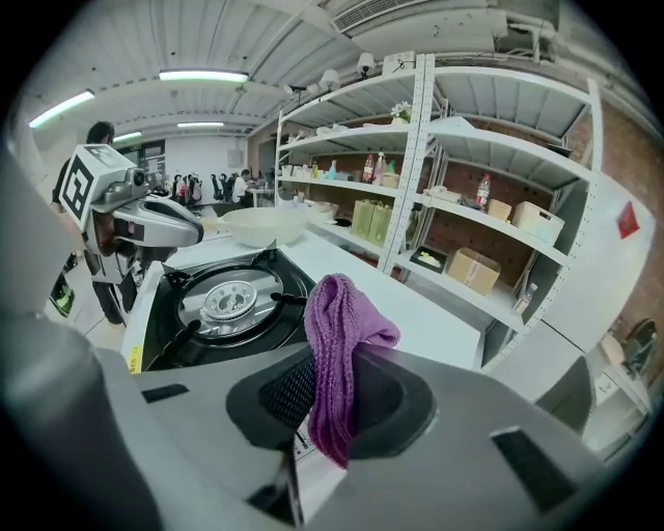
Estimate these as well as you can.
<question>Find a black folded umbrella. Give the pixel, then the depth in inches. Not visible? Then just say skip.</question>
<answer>skip</answer>
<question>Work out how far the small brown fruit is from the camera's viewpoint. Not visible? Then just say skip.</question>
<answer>skip</answer>
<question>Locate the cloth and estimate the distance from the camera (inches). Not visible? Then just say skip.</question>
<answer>(339, 317), 3.8 inches</answer>
